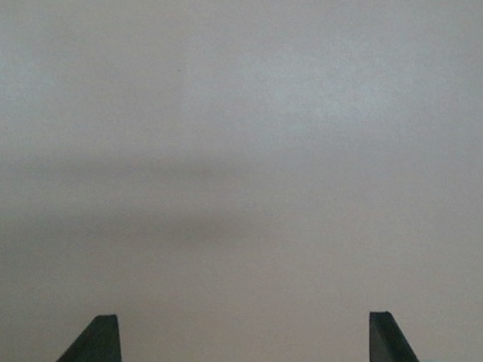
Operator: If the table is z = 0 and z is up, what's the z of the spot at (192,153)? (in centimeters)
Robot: 0.0 cm
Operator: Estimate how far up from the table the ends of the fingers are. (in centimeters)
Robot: 47.4 cm
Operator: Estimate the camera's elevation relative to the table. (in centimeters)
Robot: 63.2 cm
